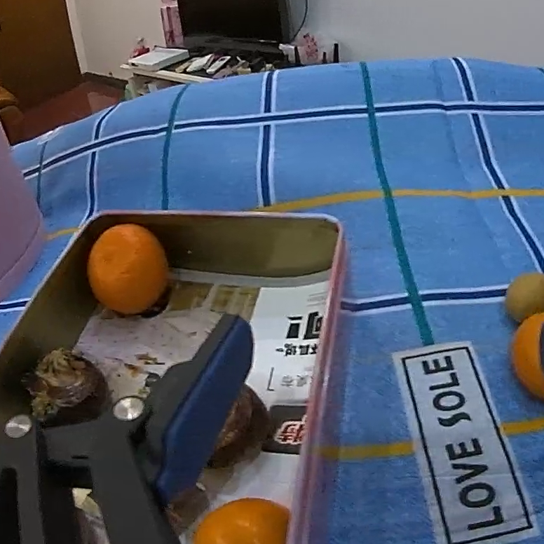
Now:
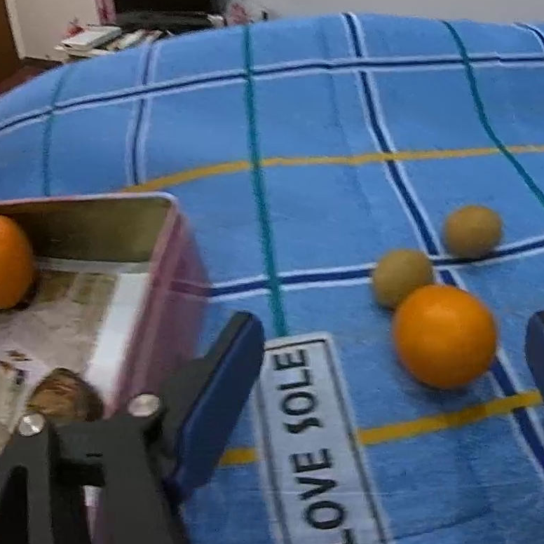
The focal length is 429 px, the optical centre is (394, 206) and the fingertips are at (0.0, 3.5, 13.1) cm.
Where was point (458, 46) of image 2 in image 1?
out of view
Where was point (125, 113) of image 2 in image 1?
[250, 137]
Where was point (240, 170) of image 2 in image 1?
[372, 197]
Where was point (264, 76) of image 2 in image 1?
[385, 113]
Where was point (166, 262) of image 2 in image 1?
[338, 278]
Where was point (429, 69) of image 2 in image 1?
[532, 114]
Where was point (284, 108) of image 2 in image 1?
[406, 143]
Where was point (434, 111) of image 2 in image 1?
[539, 152]
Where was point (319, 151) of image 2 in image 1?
[441, 184]
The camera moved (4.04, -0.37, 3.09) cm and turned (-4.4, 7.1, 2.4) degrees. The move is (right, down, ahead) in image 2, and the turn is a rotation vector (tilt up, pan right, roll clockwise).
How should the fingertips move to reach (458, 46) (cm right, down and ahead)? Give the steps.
In image 1: out of view, so can't triangulate
Estimated depth ≈ 30.4 cm
Right of the camera ≈ 4.8 cm
Down from the camera ≈ -12.0 cm
Offset = (right, down, depth) - fingertips = (4.8, -12.0, 30.4) - (0.0, 3.5, 13.1) = (4.8, -15.5, 17.3) cm
Is that point where the fingertips would close? no
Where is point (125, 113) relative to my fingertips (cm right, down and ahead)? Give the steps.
In image 1: (250, 137)
Lens distortion: too large to triangulate
Estimated depth ≈ 24.2 cm
Right of the camera ≈ -18.1 cm
Down from the camera ≈ -6.2 cm
Offset = (right, down, depth) - fingertips = (-18.1, -6.2, 24.2) - (0.0, 3.5, 13.1) = (-18.1, -9.7, 11.1) cm
Is that point where the fingertips would close? no
